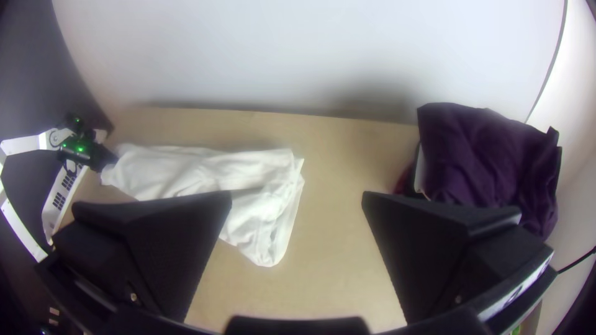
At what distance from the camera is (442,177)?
21.2cm

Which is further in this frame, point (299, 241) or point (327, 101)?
point (327, 101)

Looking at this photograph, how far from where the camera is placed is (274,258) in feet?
0.949

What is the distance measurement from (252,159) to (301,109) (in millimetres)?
330

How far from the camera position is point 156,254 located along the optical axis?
0.047 m

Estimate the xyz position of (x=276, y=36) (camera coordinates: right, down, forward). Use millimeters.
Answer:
(-55, -265, 485)

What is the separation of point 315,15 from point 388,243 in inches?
18.85

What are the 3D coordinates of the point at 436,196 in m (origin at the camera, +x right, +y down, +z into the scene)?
(0.172, 0.068, 0.219)

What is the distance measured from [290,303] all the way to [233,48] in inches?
23.62

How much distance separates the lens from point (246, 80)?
2.038 feet

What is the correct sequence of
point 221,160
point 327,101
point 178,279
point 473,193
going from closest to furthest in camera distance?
1. point 178,279
2. point 473,193
3. point 221,160
4. point 327,101

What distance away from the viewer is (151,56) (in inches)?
23.47

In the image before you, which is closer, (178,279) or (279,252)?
(178,279)

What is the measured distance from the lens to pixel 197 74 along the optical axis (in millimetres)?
636

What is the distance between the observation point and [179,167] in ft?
1.408

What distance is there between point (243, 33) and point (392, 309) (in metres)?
0.662

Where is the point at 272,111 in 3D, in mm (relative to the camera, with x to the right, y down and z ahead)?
(-87, -102, 699)

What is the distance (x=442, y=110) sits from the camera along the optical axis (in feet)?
0.917

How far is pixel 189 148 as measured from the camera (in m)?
0.485

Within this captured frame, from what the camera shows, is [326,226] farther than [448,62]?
No

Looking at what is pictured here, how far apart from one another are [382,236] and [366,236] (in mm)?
260

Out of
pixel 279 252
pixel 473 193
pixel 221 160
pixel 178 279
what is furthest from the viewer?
pixel 221 160

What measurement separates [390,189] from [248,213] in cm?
25.2
